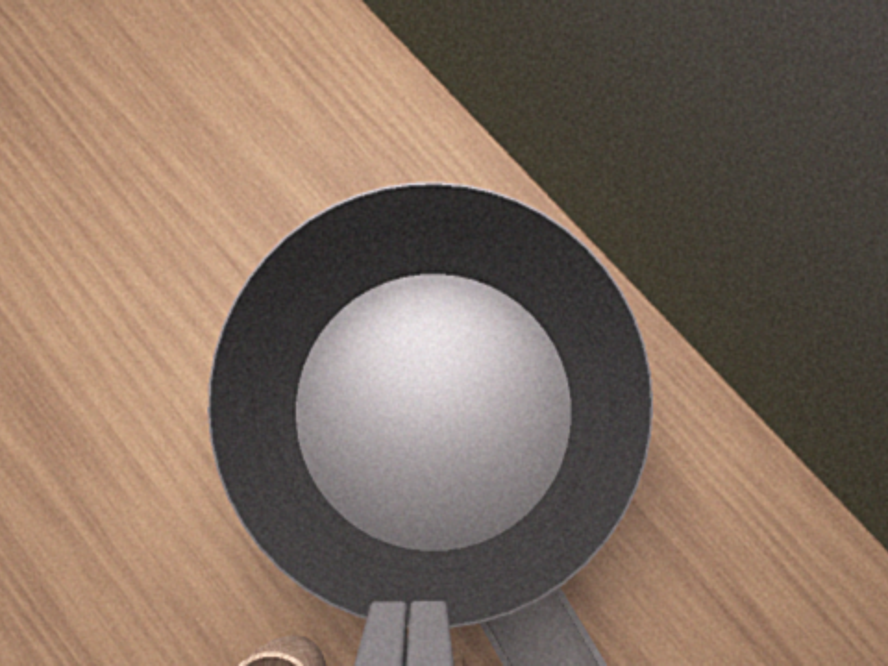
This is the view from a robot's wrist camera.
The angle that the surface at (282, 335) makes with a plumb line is 12 degrees.
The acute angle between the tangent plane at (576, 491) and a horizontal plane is 77 degrees.
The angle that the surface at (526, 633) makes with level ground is 0 degrees.
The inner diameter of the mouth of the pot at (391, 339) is 24.0 centimetres.
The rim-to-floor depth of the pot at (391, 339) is 12.7 centimetres.
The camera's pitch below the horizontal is 80 degrees.
